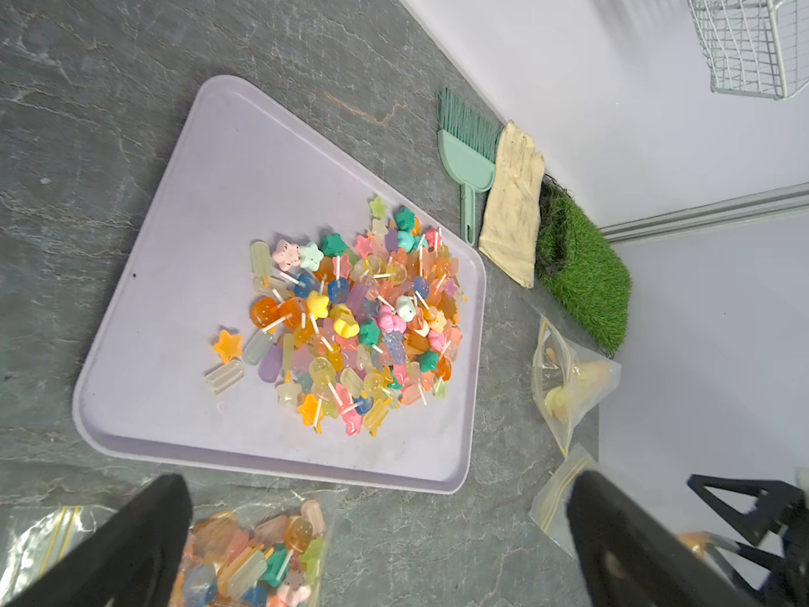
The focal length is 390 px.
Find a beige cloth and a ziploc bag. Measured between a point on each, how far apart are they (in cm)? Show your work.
Beige cloth: pixel (510, 224), depth ≈ 58.7 cm
Ziploc bag: pixel (576, 375), depth ≈ 57.1 cm
Difference across the image ≈ 22.8 cm
Depth difference = 58.7 − 57.1 = 1.6 cm
Distance = √(difference across the image² + depth difference²) = √(22.8² + 1.6²) = 22.9 cm
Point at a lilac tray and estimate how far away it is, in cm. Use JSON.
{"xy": [259, 180], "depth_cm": 32.4}
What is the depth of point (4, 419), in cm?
21.0
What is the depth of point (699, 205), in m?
0.759
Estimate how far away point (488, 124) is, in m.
0.572
